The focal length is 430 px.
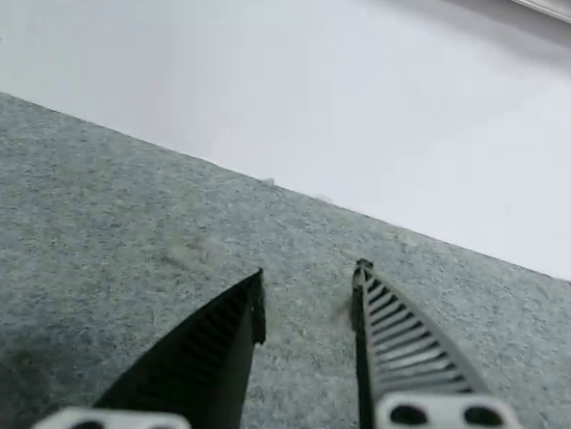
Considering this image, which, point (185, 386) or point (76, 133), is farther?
point (76, 133)

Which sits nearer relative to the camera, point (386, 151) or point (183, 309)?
point (183, 309)

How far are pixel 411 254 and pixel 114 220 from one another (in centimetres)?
27.9

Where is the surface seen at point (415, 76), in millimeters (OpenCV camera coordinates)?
(119, -126, 401)

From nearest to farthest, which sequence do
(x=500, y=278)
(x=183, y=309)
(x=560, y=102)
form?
(x=183, y=309) → (x=560, y=102) → (x=500, y=278)

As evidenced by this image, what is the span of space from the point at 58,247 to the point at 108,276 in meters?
0.042

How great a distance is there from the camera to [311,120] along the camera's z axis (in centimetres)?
43.1

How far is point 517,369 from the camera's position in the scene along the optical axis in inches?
13.22

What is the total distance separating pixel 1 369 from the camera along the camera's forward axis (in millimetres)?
213

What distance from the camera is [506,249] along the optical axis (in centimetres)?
48.0

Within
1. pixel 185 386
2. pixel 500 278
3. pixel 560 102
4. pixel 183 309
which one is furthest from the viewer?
pixel 500 278

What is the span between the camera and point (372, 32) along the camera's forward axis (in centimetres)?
38.6

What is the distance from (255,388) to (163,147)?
29.1cm

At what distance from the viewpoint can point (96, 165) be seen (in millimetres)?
393

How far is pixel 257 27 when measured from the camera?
0.395 metres

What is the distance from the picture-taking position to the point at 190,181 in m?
0.419

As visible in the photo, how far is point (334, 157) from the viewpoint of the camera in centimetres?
44.8

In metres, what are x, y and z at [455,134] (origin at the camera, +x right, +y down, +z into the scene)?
(0.166, -0.078, 0.424)

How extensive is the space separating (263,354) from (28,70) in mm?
377

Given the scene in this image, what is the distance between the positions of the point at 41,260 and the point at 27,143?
0.527ft

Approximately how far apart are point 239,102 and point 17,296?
0.859ft

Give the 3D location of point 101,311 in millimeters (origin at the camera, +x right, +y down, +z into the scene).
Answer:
(-110, 58, 260)

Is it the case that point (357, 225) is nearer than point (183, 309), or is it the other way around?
point (183, 309)
